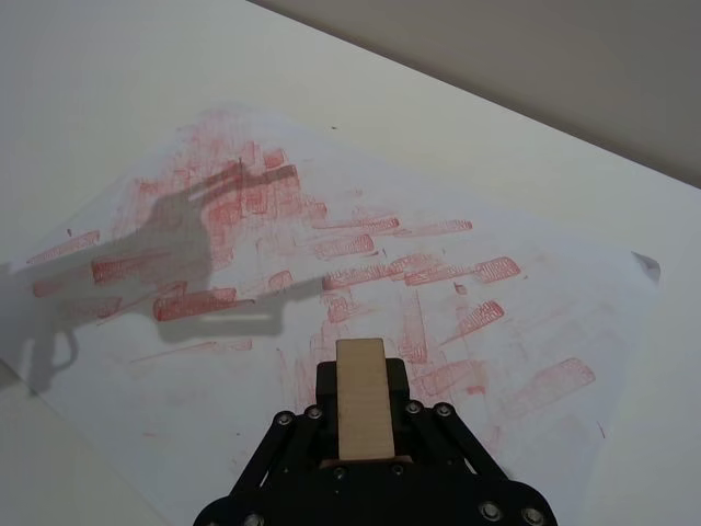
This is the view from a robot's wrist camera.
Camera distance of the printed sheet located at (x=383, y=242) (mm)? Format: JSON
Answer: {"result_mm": 230}
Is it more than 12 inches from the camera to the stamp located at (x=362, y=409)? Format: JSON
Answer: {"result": false}
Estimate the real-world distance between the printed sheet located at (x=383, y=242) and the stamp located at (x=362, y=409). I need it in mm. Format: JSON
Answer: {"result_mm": 108}
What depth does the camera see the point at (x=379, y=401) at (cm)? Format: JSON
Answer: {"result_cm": 14.2}
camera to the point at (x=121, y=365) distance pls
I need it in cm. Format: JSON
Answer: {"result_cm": 19.9}
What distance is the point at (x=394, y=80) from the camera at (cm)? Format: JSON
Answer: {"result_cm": 30.2}
